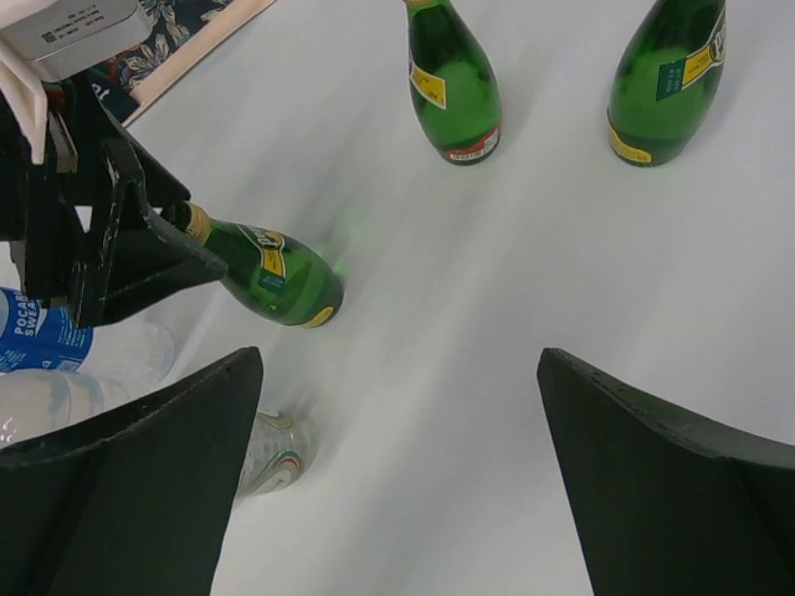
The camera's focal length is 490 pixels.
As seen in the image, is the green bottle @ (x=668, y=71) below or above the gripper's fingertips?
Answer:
In the image, the green bottle @ (x=668, y=71) is above the gripper's fingertips.
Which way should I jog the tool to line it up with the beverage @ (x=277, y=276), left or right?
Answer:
That's left.
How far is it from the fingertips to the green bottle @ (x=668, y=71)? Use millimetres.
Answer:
It's 273 mm.
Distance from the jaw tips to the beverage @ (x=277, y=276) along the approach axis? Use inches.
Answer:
Around 6.1 in forward.
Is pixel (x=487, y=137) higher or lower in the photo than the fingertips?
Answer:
Pixel (x=487, y=137) is higher in the photo.
